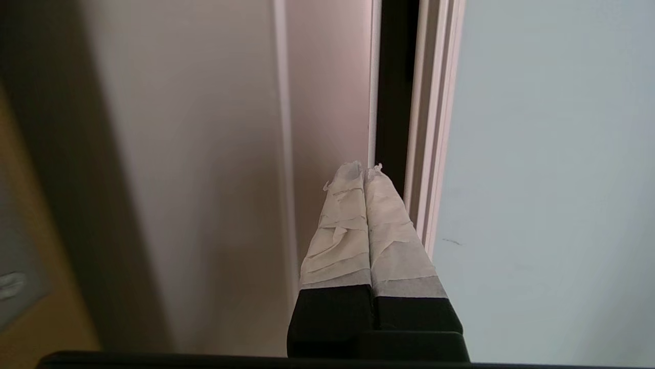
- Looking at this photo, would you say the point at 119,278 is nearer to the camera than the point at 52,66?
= no
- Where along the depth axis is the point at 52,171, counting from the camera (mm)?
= 180
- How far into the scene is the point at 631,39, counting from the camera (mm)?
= 192
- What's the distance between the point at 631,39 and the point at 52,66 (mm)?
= 316
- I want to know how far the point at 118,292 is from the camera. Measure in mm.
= 209
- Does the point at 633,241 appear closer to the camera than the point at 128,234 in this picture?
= no
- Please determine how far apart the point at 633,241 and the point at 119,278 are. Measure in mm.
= 355
